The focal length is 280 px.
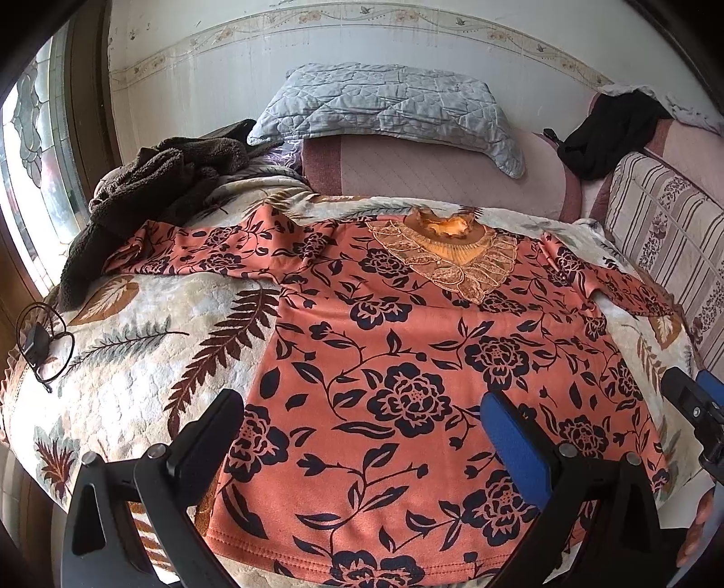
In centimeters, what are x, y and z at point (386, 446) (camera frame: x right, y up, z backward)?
(2.1, -11.2, -21.1)

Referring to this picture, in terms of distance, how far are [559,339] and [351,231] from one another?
362mm

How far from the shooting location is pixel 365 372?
261 mm

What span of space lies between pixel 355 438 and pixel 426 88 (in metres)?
0.699

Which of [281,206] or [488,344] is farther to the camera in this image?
[281,206]

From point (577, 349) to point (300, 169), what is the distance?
28.05 inches

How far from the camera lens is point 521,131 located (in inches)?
24.83

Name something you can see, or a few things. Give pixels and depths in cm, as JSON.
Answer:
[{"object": "blouse", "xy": [435, 371], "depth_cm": 25.8}, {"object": "pillow", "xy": [385, 109], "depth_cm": 46.7}, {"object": "blanket", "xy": [136, 344], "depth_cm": 26.8}]

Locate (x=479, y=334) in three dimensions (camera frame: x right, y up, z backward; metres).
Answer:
(0.134, -0.025, -0.291)

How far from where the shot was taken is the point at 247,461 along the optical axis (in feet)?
0.629

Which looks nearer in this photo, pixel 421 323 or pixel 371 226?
pixel 421 323

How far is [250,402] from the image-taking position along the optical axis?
9.01 inches

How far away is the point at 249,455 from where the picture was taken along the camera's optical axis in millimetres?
195

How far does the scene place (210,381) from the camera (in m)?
0.245

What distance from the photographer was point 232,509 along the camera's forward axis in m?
0.156

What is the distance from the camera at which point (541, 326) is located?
292 mm

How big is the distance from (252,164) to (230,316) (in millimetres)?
497

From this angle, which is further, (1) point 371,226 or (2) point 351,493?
(1) point 371,226
